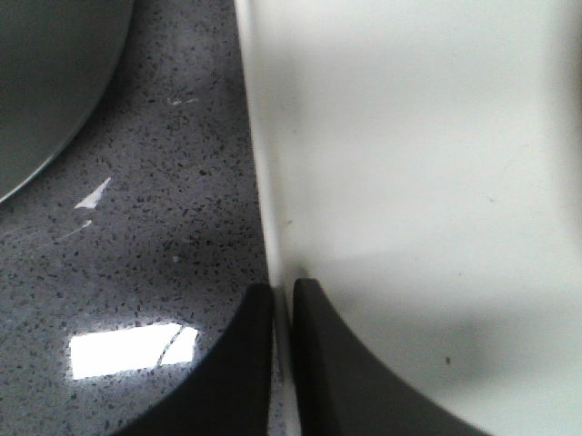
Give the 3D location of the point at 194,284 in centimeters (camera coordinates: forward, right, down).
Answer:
(21.5, -4.1, 4.1)

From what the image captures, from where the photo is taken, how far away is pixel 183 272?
215mm

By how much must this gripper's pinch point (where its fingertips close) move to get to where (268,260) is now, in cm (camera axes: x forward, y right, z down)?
(2.2, -0.4, -1.1)

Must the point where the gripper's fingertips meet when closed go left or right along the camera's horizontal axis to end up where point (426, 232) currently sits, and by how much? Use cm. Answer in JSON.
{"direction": "right", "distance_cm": 4.3}

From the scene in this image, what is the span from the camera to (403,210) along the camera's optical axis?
0.135m

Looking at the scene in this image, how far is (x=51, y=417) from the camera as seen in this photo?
205mm

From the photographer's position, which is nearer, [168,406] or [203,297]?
[168,406]

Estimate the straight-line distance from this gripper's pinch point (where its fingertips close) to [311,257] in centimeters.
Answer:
2.0

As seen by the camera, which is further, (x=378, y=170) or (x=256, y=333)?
(x=378, y=170)

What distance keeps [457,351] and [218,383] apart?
0.296 ft

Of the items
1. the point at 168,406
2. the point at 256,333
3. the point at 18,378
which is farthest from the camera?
the point at 18,378

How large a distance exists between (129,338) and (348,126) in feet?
0.479

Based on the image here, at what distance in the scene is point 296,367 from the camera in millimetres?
106

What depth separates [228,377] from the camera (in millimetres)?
74

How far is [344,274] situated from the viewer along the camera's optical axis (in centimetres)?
13.4

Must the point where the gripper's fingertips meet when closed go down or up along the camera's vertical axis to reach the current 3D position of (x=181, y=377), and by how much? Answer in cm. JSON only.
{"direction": "down", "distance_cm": 5.3}

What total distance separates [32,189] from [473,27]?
195mm

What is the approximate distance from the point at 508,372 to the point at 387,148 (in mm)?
76

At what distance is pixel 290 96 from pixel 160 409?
0.098 metres

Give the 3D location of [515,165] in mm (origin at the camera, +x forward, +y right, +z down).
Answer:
(141, 73, -11)

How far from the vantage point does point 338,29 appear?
0.453 feet

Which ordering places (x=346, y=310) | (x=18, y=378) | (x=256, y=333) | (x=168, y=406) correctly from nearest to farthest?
(x=168, y=406)
(x=256, y=333)
(x=346, y=310)
(x=18, y=378)

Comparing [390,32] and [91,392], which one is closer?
[390,32]

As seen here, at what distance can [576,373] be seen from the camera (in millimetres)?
141

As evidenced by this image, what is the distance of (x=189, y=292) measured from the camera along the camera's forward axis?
0.704ft

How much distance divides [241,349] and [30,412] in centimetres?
17.4

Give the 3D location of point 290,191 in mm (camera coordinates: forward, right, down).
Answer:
(134, 3, -3)
